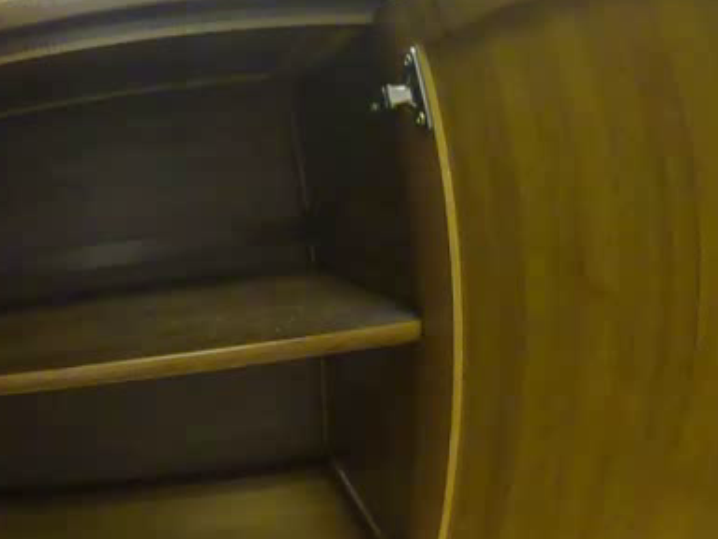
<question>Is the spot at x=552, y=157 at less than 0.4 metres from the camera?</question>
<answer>yes</answer>
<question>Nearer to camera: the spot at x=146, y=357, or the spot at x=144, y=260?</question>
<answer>the spot at x=146, y=357</answer>
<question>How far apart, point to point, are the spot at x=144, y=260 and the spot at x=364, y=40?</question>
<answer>0.394 metres</answer>
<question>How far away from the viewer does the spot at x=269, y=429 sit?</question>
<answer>0.731 metres</answer>
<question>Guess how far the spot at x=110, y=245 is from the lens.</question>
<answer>0.629 metres</answer>
